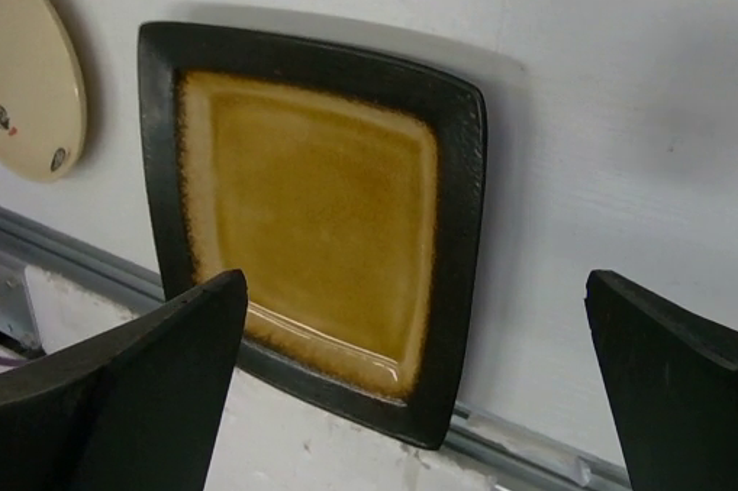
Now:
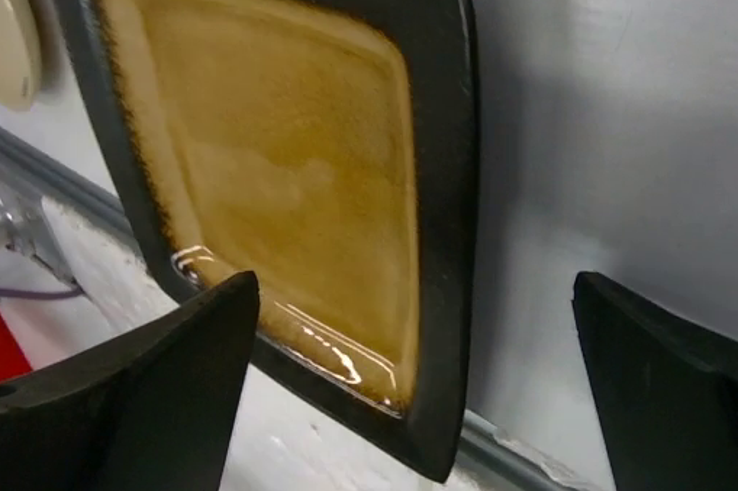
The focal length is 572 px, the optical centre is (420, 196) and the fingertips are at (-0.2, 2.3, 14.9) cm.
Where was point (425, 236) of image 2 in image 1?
[441, 253]
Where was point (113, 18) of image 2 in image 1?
[189, 108]
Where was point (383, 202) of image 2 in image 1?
[401, 235]
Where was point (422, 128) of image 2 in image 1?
[445, 178]
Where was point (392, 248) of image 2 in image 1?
[405, 270]
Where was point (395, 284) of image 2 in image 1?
[403, 299]
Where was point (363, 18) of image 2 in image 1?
[411, 113]
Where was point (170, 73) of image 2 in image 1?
[226, 149]
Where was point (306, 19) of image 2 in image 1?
[361, 114]
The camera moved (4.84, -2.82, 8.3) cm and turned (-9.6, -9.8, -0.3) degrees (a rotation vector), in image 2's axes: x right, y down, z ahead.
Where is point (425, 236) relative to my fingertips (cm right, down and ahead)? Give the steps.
In image 1: (441, 253)
Lens distortion: small
Corrected for the turn = (441, 253) rotated by (9.6, 9.8, 0.3) degrees = (541, 157)
Parallax in x = 541 - 425 = 116 px
Pixels from centre = 541 - 420 = 121 px
Depth = (focal length * move right - pixels from centre * move ahead) / parallax = (572 * 4.84 - 121 * 8.3) / 116 = (2768.48 - 1004.3) / 116 = 1764.18 / 116 = 15.2 cm
Right of the camera = (x - centre x) * depth / focal length = (425 - 420) * 15.2 / 572 = 0.1 cm
Down from the camera = (y - centre y) * depth / focal length = (236 - 196) * 15.2 / 572 = 1.1 cm
Offset = (right, down, depth) - fingertips = (0.1, 1.1, 15.2) - (-0.2, 2.3, 14.9) = (0.3, -1.2, 0.3) cm
Would the fingertips close on that exact spot? maybe
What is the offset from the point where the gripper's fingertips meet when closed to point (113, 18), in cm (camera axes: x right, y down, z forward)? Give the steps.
In image 1: (189, 108)
Lens distortion: small
Corrected for the turn = (189, 108) rotated by (9.6, 9.8, 0.3) degrees = (291, 13)
Parallax in x = 291 - 113 = 178 px
Pixels from centre = 291 - 420 = -129 px
Depth = (focal length * move right - pixels from centre * move ahead) / parallax = (572 * 4.84 - (-129) * 8.3) / 178 = (2768.48 - (-1070.7)) / 178 = 3839.18 / 178 = 21.6 cm
Right of the camera = (x - centre x) * depth / focal length = (113 - 420) * 21.6 / 572 = -11.6 cm
Down from the camera = (y - centre y) * depth / focal length = (18 - 196) * 21.6 / 572 = -6.7 cm
Offset = (right, down, depth) - fingertips = (-11.6, -6.7, 21.6) - (-0.2, 2.3, 14.9) = (-11.4, -9.0, 6.7) cm
Would the fingertips close on that exact spot? no
